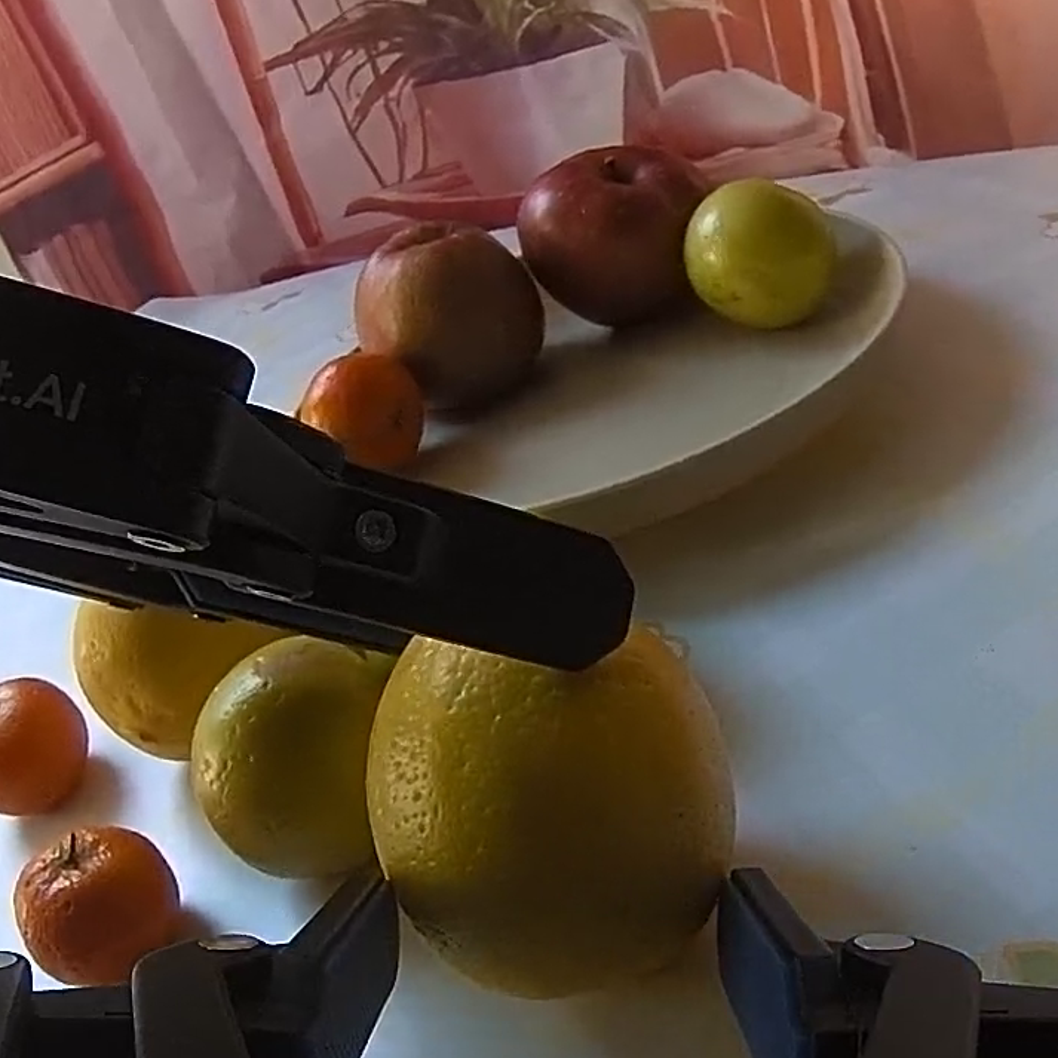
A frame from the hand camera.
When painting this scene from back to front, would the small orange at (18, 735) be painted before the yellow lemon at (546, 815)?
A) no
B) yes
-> B)
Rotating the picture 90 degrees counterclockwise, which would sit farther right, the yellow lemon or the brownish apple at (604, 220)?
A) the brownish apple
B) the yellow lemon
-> B)
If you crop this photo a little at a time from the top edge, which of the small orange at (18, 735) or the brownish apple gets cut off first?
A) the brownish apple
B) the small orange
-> A)
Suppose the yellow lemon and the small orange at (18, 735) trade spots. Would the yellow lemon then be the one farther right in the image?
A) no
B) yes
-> A)
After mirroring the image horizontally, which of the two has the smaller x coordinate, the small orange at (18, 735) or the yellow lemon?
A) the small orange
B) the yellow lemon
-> B)
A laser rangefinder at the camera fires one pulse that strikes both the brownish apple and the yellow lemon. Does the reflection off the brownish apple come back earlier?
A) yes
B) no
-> B)
